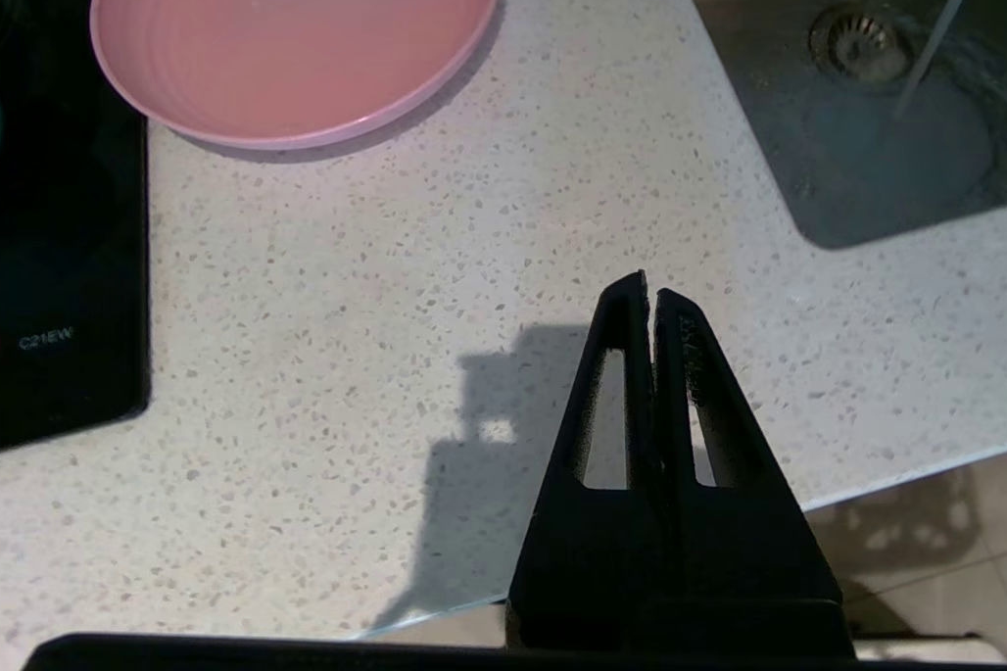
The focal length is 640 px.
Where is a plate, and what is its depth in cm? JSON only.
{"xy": [291, 48], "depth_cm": 33.0}
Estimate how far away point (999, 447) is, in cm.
25.1
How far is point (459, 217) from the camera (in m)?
0.294
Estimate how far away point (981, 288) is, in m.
0.274
